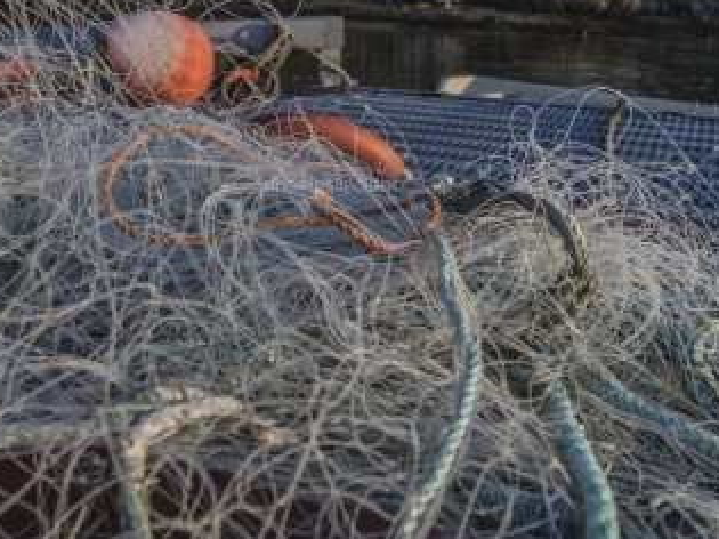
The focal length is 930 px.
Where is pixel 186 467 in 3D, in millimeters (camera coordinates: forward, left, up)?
(1133, 210, -234)

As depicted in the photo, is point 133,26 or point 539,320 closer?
point 539,320

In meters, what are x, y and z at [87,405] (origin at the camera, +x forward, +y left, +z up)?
(1.23, 0.36, -0.18)

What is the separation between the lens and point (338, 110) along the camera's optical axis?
4809 millimetres

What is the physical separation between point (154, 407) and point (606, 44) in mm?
30903

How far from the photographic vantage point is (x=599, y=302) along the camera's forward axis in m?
1.63

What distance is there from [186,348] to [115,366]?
0.54ft

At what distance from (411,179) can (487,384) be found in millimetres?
1143

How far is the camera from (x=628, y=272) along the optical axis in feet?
5.63

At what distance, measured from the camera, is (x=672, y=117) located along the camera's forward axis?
4.93 m

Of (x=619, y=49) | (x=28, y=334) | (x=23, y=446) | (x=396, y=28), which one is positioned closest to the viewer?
(x=23, y=446)

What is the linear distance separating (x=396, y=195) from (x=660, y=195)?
1532 mm

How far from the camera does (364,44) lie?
90.8 feet

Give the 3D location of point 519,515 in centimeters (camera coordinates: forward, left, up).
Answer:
(116, -19, -29)

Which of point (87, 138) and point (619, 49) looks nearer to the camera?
point (87, 138)

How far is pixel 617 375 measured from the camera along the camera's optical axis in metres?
1.59

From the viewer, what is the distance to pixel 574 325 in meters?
1.53

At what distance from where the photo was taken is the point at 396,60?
23763mm

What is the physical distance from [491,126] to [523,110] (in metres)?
0.32

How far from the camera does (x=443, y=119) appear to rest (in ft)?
15.8

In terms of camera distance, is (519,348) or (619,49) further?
(619,49)

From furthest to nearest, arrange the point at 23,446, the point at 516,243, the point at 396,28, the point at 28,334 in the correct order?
the point at 396,28, the point at 516,243, the point at 28,334, the point at 23,446

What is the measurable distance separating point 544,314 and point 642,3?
133 ft
